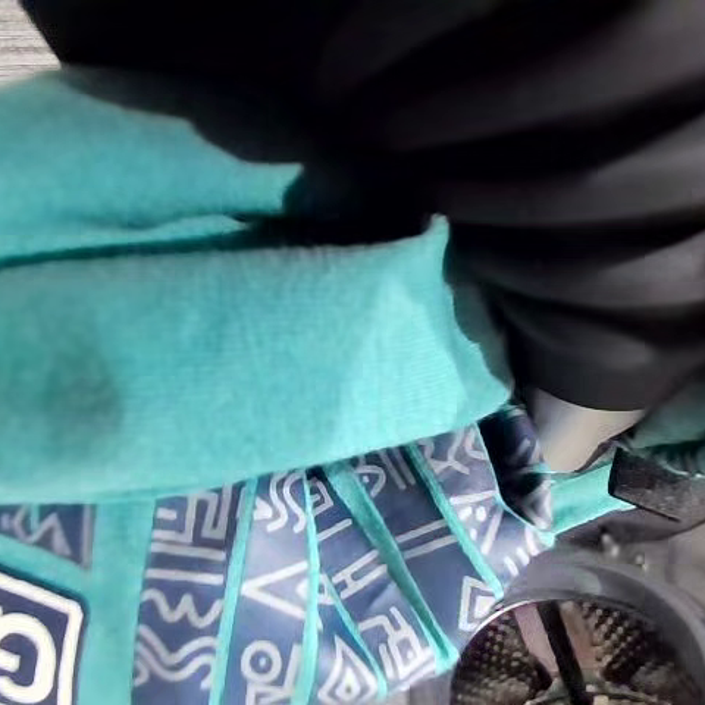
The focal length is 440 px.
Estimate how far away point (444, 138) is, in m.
0.063
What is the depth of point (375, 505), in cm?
8.7
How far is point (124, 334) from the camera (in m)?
0.068
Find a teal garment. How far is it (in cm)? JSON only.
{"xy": [106, 312], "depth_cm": 6.8}
